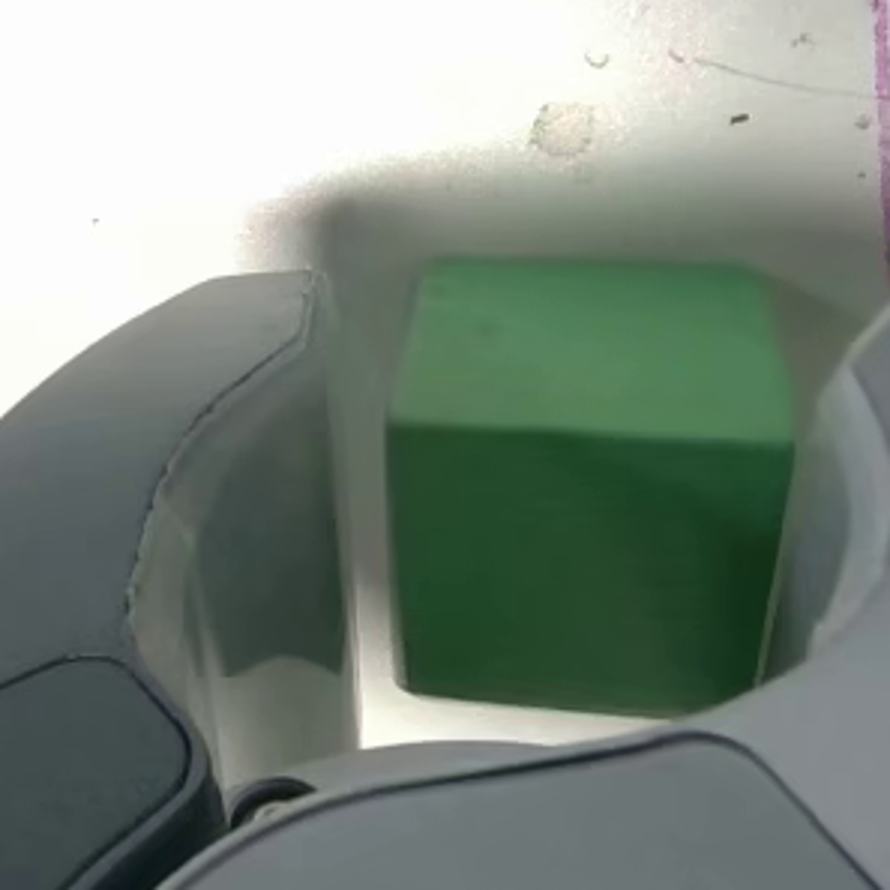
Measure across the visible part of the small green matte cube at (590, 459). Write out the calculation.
Real size ≈ 5.4 cm
Edges: (584, 711), (596, 261)
Size in the image = sqrt((596 - 584)^2 + (711 - 261)^2) = 450 px
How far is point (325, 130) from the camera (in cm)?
14.7
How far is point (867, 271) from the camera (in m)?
0.14
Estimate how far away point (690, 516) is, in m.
0.11
